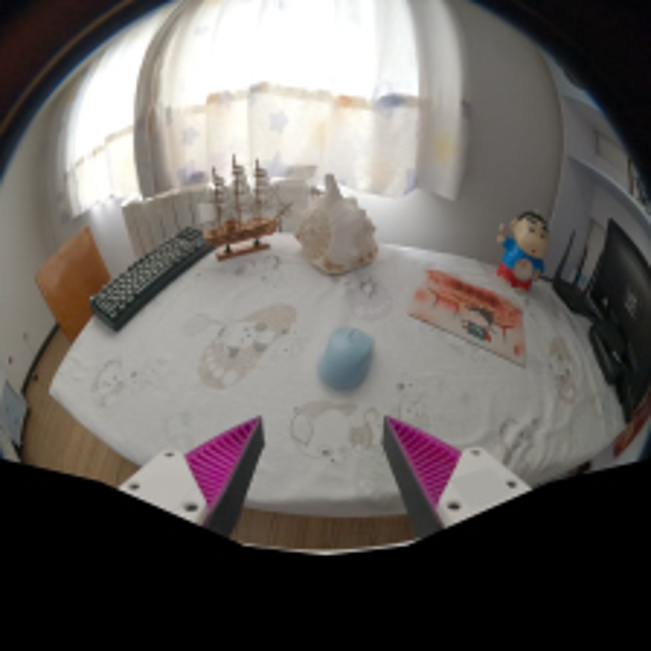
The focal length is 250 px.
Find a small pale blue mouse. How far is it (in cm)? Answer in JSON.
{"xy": [344, 361], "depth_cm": 31.5}
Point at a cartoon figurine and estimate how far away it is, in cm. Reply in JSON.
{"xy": [524, 257], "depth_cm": 47.7}
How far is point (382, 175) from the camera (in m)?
0.604
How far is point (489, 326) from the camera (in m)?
0.426
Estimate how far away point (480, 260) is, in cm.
82.3
